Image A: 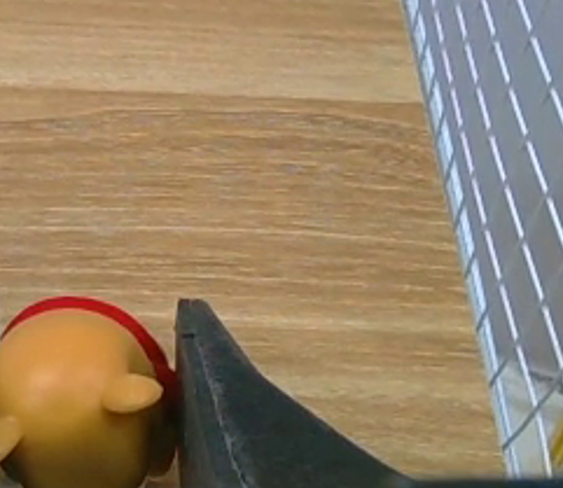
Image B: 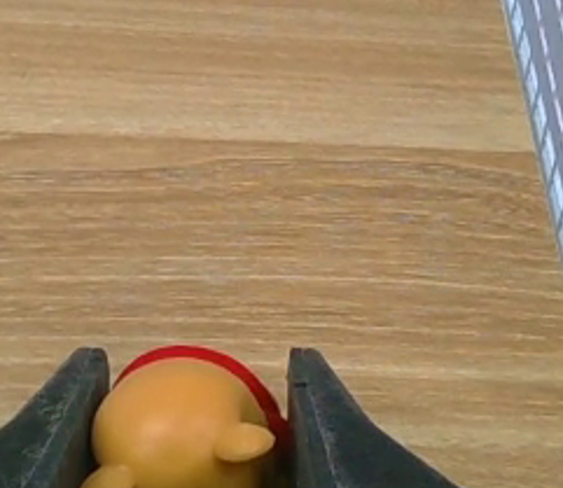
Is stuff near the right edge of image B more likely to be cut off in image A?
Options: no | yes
no
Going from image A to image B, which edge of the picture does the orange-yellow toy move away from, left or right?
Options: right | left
left
